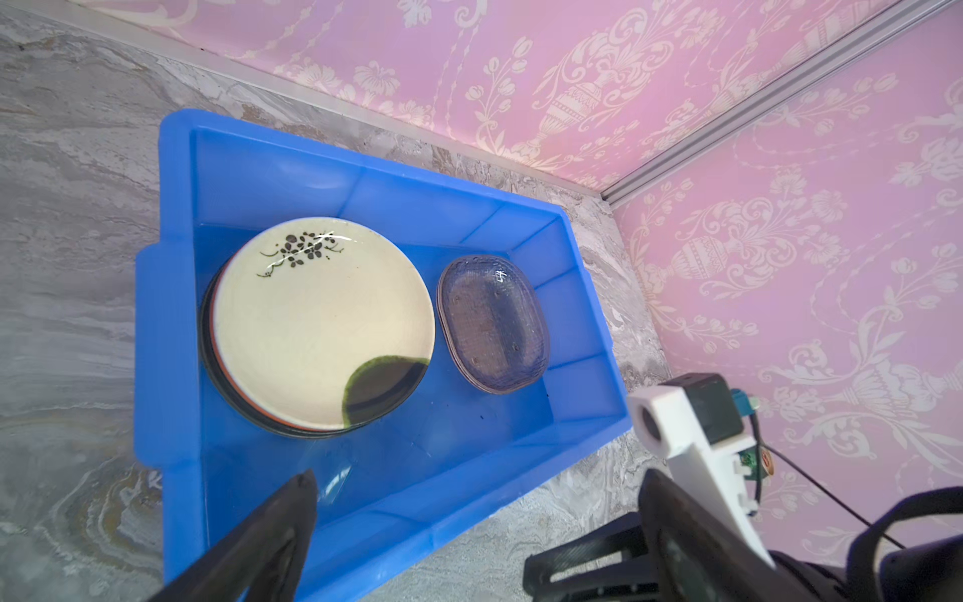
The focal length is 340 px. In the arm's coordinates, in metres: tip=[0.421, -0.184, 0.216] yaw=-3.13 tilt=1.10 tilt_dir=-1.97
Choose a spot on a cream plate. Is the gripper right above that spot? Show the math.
Cream plate: pixel (322, 314)
Where the gripper would land: (294, 489)
Gap right in the picture ≈ -0.012 m (measured parallel to the ground, though from here the point appears right of the landing spot)
Gap up in the picture ≈ 0.109 m
Picture right, in the arm's axes = (cos(yaw), sin(yaw)) = (cos(-3.13), sin(-3.13)) = (-1.000, -0.012)
Picture up, in the arm's axes = (-sin(yaw), cos(yaw)) = (0.012, -1.000)
Move = gap right × picture right + gap up × picture up = -0.012 × (-1.000, -0.012) + 0.109 × (0.012, -1.000) = (0.013, -0.109) m
Target = tip + move = (0.421, -0.184) + (0.013, -0.109) = (0.434, -0.293) m
Length of the move = √(0.013² + (-0.109)²) = 0.110 m
Lined up (within 0.02 m)? 0.110 ≥ 0.02, so no
